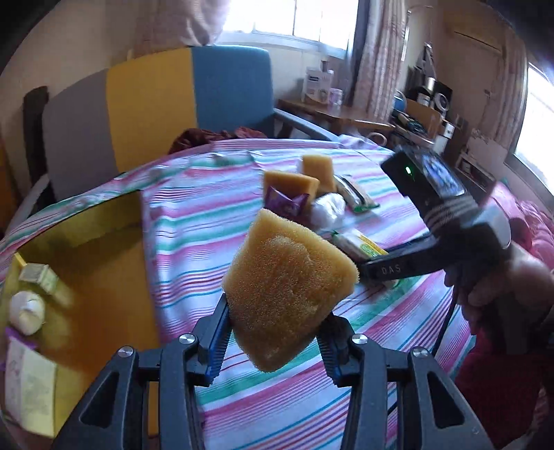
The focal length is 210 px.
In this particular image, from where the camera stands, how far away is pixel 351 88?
1189mm

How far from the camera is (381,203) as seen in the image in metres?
0.366

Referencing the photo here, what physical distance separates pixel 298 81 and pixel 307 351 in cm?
147.7

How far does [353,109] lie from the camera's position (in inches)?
46.35

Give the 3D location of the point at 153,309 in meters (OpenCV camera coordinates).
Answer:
(-0.122, 0.069, 0.186)

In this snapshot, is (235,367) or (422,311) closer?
(235,367)

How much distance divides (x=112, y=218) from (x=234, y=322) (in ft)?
0.861

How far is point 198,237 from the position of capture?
0.865 ft

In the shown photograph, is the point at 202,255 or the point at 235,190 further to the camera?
the point at 235,190

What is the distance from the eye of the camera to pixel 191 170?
0.352 meters

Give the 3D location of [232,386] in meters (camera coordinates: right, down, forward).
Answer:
(-0.032, 0.119, 0.144)

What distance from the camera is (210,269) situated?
0.232m

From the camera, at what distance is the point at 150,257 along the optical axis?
227 millimetres

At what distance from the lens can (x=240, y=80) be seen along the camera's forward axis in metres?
0.732

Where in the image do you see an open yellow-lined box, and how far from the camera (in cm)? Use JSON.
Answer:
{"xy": [104, 263], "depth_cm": 21.5}

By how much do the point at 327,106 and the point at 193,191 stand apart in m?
1.097

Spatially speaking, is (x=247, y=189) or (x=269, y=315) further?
(x=247, y=189)

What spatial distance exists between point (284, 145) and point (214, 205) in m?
0.299
